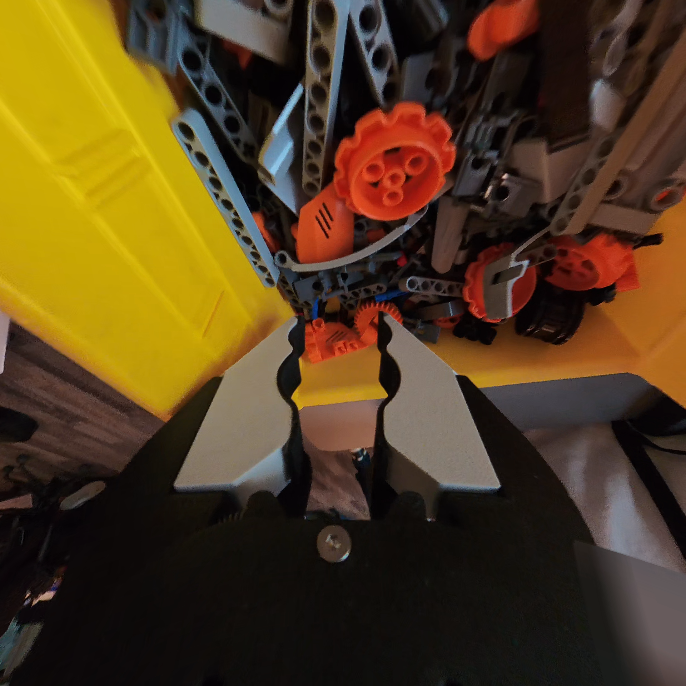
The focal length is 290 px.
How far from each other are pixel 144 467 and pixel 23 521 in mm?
3241

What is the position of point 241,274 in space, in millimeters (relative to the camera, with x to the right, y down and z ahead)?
(-44, -29, 123)

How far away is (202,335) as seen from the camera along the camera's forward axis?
0.098 meters

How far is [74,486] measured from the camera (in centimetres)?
251.3

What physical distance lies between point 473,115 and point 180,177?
0.311 feet

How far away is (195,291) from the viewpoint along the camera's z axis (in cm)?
9.6

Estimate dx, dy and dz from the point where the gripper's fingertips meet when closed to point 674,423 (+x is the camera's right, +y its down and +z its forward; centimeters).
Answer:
(32.7, 9.4, 13.1)

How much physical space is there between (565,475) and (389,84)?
382mm

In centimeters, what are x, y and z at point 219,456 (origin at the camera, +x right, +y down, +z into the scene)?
(-3.0, 2.7, 6.9)

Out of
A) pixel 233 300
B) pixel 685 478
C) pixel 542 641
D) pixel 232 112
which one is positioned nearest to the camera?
pixel 542 641

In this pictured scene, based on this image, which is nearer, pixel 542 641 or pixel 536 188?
pixel 542 641

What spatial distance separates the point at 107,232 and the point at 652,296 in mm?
221

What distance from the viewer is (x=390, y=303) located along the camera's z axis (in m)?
0.168

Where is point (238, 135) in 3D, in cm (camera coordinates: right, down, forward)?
(-3.4, -6.7, 9.3)

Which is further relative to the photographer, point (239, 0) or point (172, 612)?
point (239, 0)

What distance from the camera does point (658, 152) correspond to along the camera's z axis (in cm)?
9.4

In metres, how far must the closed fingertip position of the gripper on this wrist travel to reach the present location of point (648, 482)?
0.350

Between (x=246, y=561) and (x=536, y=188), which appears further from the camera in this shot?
(x=536, y=188)

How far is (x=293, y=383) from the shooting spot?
0.110 meters

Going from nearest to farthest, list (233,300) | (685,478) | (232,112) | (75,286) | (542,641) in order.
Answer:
(542,641) → (75,286) → (232,112) → (233,300) → (685,478)

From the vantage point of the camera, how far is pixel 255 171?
0.110 m

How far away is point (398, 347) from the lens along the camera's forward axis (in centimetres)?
10.7

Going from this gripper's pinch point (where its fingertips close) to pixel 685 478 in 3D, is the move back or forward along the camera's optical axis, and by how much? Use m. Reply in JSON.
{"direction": "forward", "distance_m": 0.114}

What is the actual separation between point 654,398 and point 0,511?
353.5cm

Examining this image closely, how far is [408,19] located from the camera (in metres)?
0.076

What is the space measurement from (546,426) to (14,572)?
3.234 meters

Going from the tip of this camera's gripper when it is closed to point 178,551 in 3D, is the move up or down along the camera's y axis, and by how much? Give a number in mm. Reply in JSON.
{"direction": "down", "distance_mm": 50}
